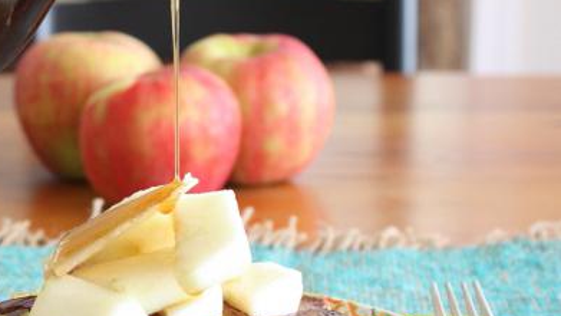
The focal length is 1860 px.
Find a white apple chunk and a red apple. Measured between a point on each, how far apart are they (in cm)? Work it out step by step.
White apple chunk: pixel (114, 224), depth: about 56.9 cm
Red apple: pixel (149, 132), depth: about 84.0 cm
Gap in the image plane: about 3.6 cm
Depth gap = 84.0 - 56.9 = 27.1 cm
Distance = sqrt(gap in the image plane^2 + depth gap^2) = sqrt(3.6^2 + 27.1^2) = 27.3 cm
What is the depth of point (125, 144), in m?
0.842
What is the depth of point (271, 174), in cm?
88.7
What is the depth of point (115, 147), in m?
0.844
